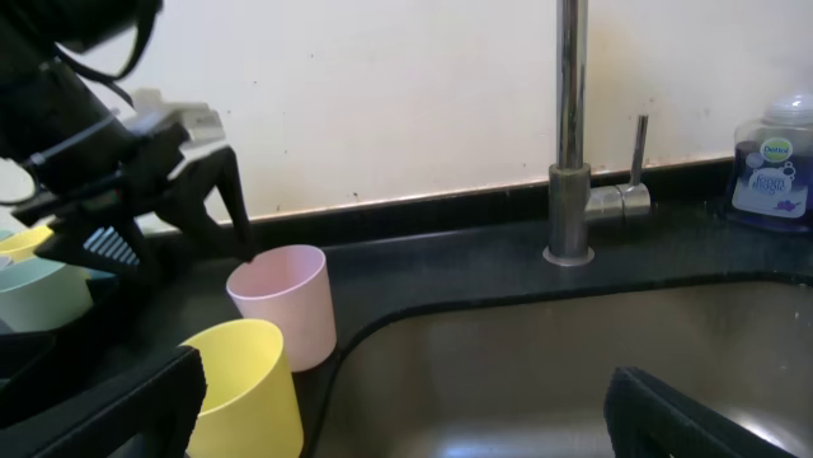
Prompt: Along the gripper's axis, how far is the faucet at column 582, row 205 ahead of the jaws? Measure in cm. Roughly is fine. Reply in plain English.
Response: Along the gripper's pointing direction, the faucet at column 582, row 205 lies ahead of the fingertips by 27 centimetres.

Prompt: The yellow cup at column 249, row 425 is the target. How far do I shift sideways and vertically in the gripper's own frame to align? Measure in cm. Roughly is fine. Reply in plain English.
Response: To line the gripper up with the yellow cup at column 249, row 425 in its own frame, it should move 8 centimetres left and 12 centimetres down.

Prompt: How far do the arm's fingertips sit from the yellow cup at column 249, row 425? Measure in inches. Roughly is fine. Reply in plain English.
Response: The gap from the gripper tips to the yellow cup at column 249, row 425 is around 6 inches.

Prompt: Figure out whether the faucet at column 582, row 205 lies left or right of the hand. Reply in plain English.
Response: The faucet at column 582, row 205 is positioned to the gripper's right.

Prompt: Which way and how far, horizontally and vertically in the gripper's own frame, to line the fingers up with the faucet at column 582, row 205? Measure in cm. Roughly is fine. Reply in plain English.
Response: To line the gripper up with the faucet at column 582, row 205 in its own frame, it should move 15 centimetres right and 8 centimetres down.

